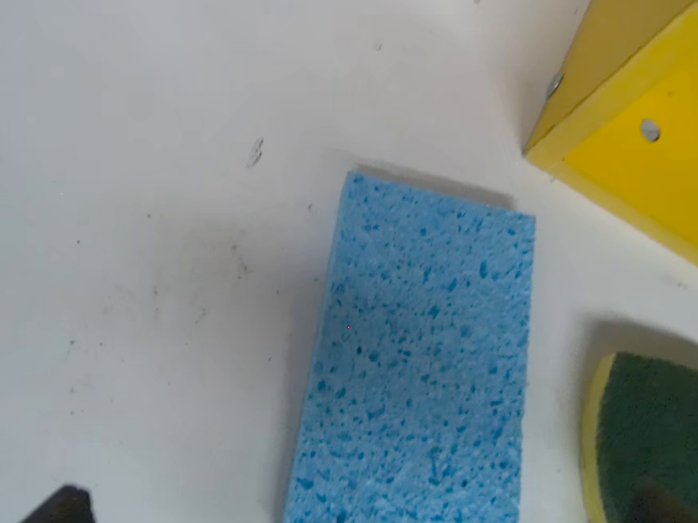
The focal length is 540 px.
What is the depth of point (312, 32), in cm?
23.5
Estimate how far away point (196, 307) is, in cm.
19.4
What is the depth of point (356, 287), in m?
0.191
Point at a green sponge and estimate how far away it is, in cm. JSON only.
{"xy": [685, 429], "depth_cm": 18.9}
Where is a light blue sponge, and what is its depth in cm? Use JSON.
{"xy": [408, 457], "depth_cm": 17.8}
